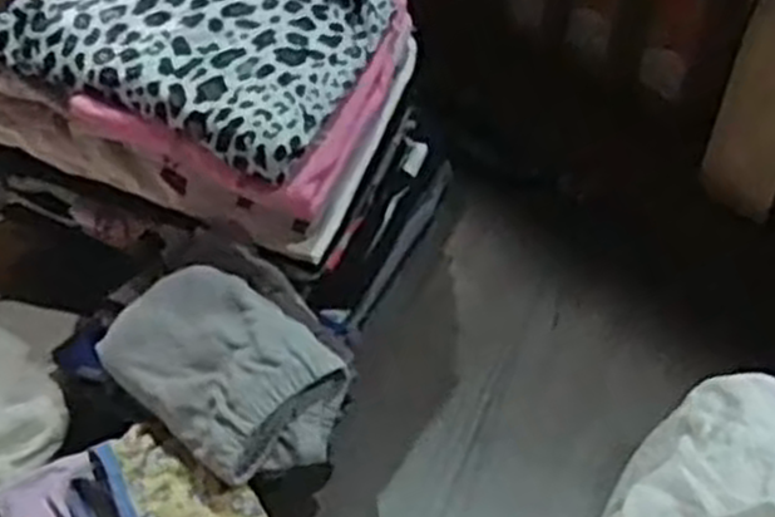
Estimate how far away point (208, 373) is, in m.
0.663
